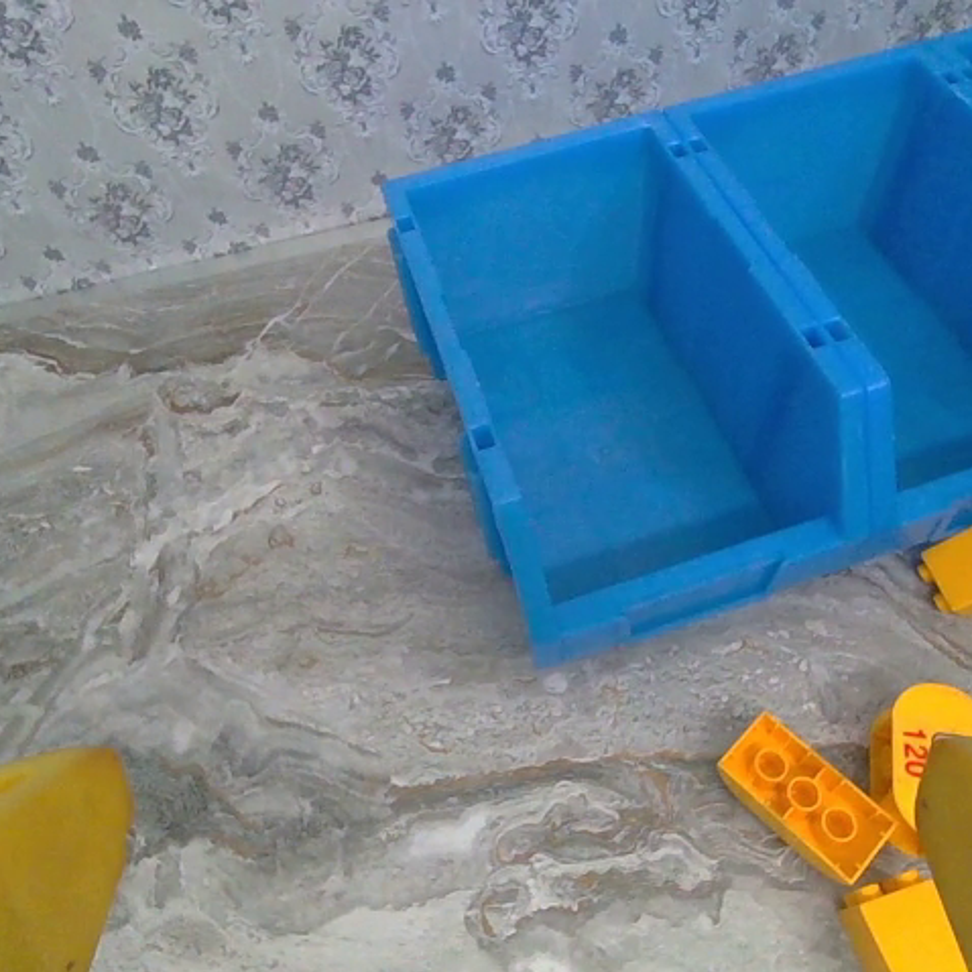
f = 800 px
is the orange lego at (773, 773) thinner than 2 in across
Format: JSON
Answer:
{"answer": true}
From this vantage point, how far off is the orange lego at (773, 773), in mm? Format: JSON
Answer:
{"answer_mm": 329}
